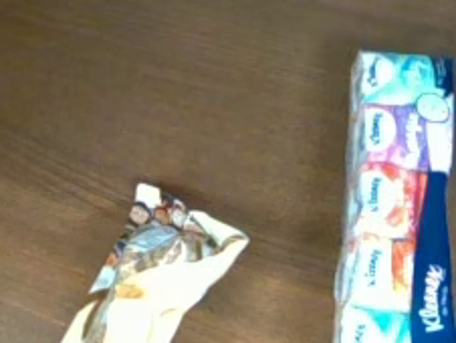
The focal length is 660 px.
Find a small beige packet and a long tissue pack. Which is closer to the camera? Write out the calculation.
Small beige packet: pixel (176, 251), depth ≈ 48.0 cm
Long tissue pack: pixel (396, 315), depth ≈ 43.5 cm
Comparison: 43.5 < 48.0
Closer to the camera: long tissue pack
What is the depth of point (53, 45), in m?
0.657
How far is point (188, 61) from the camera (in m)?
0.623
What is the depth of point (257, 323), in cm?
50.4
